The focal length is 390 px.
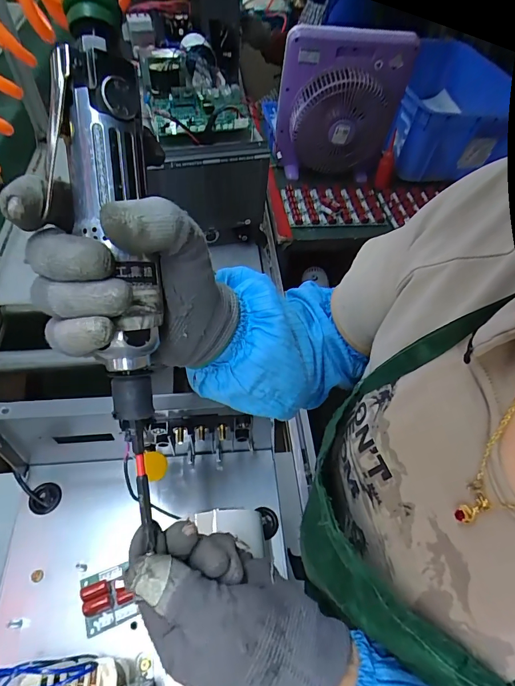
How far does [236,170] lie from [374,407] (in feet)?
2.260

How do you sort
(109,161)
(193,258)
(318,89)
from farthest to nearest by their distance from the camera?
1. (318,89)
2. (193,258)
3. (109,161)

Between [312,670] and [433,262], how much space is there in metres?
0.250

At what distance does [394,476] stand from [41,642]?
325mm

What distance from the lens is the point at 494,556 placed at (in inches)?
7.67

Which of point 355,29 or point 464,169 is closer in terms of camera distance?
point 355,29

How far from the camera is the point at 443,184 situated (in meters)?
1.054

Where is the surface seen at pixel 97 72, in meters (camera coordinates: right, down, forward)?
(-0.075, -0.127, 0.182)

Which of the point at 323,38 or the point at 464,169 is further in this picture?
the point at 464,169

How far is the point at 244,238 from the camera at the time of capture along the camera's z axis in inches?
37.35

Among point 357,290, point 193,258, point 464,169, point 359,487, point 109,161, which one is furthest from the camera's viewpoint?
point 464,169

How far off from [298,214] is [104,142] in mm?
871

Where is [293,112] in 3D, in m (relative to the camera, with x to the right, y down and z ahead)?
(0.094, -0.594, 0.998)

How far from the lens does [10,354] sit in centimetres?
77.1

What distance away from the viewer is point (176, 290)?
0.212 metres

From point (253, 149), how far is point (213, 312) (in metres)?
0.658

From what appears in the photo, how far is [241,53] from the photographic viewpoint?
1.481 metres

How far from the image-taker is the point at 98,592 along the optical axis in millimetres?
332

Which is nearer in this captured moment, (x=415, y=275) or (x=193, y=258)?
(x=193, y=258)

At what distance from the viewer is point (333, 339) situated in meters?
0.347

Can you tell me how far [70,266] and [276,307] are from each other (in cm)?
14.1

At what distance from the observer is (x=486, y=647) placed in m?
0.190

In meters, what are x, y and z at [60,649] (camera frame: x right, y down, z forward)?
(-0.164, 0.255, 0.322)
